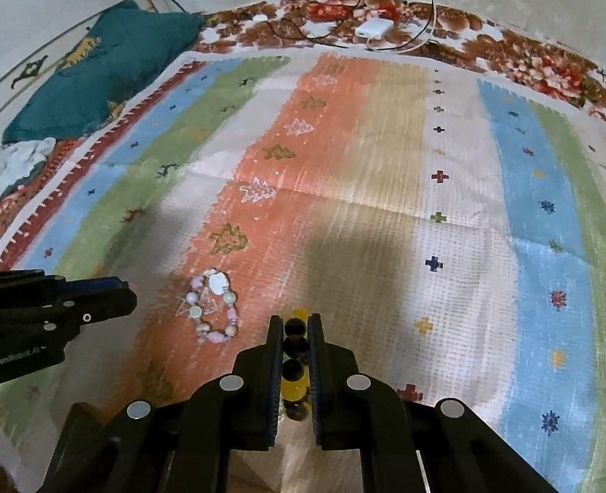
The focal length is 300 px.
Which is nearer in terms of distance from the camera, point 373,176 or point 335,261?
point 335,261

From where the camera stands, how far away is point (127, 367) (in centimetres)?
21.4

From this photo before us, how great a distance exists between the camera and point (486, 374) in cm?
18.4

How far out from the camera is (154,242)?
293mm

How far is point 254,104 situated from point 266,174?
0.601 ft

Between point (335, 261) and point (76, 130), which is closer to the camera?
point (335, 261)

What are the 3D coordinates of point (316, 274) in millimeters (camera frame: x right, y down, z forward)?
(12, 24, 254)

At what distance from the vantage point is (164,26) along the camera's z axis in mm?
634

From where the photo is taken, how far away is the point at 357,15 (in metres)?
0.65

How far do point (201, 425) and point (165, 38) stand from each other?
2.994ft

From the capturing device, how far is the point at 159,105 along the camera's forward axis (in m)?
0.50

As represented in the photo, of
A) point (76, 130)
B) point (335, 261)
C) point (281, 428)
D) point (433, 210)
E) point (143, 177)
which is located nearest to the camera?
point (281, 428)

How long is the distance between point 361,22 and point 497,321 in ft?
2.57

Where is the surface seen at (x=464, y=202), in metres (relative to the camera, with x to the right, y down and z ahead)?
(0.171, -0.048, 0.283)

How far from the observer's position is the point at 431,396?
18.4 cm

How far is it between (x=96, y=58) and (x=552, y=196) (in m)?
1.00

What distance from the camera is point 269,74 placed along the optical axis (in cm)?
50.3

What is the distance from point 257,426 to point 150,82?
774 millimetres

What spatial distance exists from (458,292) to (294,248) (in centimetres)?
15.0

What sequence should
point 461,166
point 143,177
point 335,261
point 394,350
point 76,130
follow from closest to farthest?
point 394,350 → point 335,261 → point 461,166 → point 143,177 → point 76,130

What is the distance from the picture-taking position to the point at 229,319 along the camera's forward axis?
0.24 metres

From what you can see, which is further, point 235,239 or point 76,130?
point 76,130

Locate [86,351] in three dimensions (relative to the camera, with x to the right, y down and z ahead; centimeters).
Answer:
(-20.9, 9.9, 22.1)
